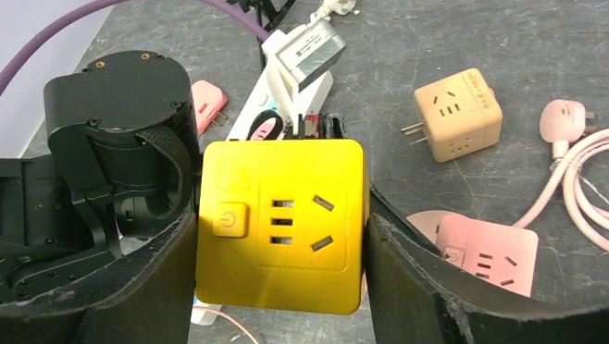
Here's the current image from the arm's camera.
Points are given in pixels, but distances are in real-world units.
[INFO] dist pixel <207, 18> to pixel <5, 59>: 0.354 m
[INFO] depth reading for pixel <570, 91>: 0.373 m
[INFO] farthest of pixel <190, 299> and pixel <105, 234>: Pixel <105, 234>
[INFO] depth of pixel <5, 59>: 0.634 m
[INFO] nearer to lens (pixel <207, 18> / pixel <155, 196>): Pixel <155, 196>
